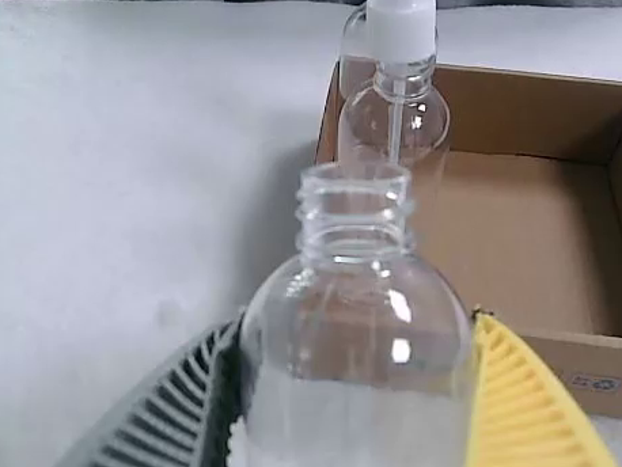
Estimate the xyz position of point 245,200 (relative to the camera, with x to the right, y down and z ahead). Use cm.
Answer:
(-3.5, -1.8, 33.0)

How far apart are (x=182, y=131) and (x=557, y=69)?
261 millimetres

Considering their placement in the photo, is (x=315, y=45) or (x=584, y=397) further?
(x=315, y=45)

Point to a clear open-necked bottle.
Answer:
(353, 304)

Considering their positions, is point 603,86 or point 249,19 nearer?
point 603,86

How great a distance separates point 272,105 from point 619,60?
0.820 feet

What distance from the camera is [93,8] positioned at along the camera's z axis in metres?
0.47

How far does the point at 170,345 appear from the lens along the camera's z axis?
27.4 centimetres

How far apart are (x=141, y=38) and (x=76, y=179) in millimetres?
146

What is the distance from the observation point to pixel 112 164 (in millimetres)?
349

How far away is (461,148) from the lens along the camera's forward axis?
0.36 m

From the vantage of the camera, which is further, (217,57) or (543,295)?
(217,57)

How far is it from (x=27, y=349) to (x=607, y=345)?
23.4 centimetres

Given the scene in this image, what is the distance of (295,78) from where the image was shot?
1.348 feet

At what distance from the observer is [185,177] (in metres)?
0.34

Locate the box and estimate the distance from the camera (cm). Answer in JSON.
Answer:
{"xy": [564, 188], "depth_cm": 34.2}

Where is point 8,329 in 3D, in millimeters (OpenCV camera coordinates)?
(-136, 43, 279)

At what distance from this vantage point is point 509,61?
433mm

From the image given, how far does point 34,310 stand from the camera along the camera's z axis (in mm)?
286
